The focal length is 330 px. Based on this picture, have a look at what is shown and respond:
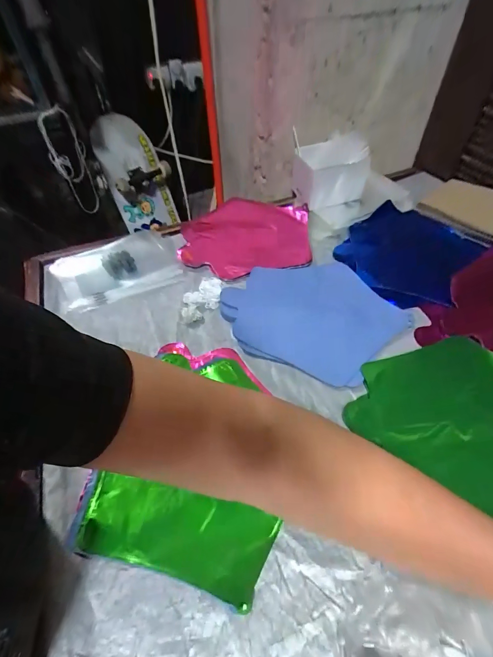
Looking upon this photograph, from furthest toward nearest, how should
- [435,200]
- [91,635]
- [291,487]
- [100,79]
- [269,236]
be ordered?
1. [100,79]
2. [435,200]
3. [269,236]
4. [91,635]
5. [291,487]

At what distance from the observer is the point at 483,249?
1.913 feet

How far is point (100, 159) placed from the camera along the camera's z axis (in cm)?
93.1

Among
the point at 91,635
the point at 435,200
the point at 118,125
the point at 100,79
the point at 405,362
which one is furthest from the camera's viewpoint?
the point at 100,79

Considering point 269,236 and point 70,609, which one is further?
point 269,236

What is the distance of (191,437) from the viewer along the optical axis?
207 millimetres

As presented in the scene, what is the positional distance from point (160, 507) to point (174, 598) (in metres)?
0.072

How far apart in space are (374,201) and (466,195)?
206 mm

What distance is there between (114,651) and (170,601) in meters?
0.048

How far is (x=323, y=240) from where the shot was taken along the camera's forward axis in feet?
1.986

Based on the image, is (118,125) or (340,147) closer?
(340,147)

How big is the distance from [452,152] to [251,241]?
52.5 cm

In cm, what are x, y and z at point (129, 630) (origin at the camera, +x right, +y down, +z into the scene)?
(-9.3, 23.8, 26.0)

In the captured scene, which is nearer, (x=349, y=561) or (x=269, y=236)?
(x=349, y=561)

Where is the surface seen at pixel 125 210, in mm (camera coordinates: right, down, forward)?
(-378, -370, 1029)

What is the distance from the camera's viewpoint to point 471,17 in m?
0.636

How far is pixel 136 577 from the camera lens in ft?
0.921

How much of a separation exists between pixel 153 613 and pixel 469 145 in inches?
36.66

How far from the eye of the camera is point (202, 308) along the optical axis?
19.19 inches

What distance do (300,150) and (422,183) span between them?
0.273m

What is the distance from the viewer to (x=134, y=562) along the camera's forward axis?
0.942 feet

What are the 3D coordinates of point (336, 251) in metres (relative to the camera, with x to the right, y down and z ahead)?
(0.156, -0.133, 0.568)

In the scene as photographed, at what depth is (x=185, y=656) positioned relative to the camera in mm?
250
